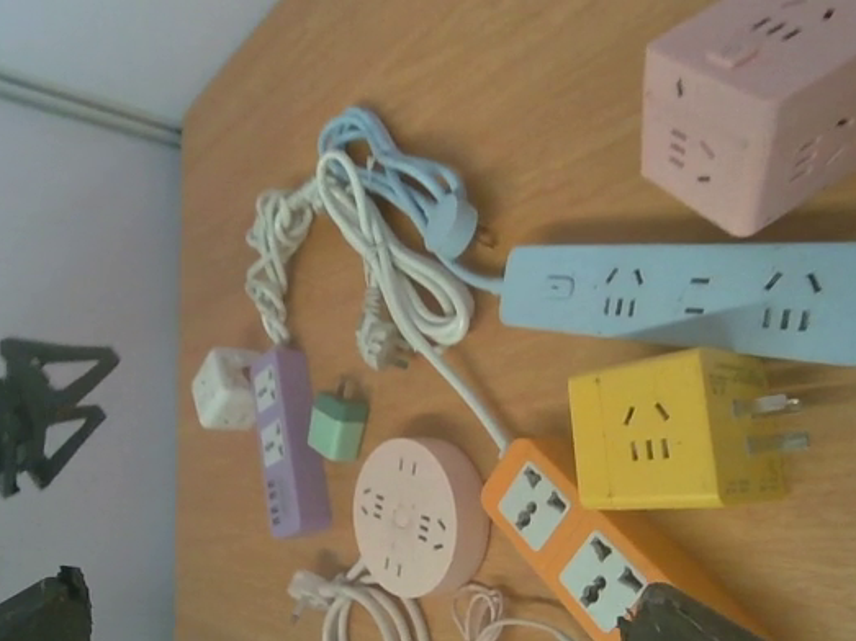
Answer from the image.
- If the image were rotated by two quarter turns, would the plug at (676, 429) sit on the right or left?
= left
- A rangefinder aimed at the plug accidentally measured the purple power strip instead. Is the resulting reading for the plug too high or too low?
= too high
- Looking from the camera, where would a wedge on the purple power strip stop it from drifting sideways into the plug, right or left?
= right
